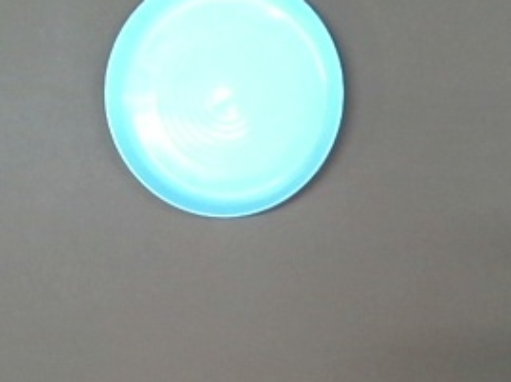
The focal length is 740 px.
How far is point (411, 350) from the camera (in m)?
0.605
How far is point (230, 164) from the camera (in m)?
0.585
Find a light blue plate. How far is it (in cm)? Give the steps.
Pixel: (225, 88)
Edges: (105, 93), (342, 93)
Size in the image = 342 - 105 = 237 px
Physical size ≈ 18.4 cm
Distance = focal length × physical size / size in the image = 740 × 18.4 / 237 = 57.5 cm
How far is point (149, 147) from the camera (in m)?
0.584
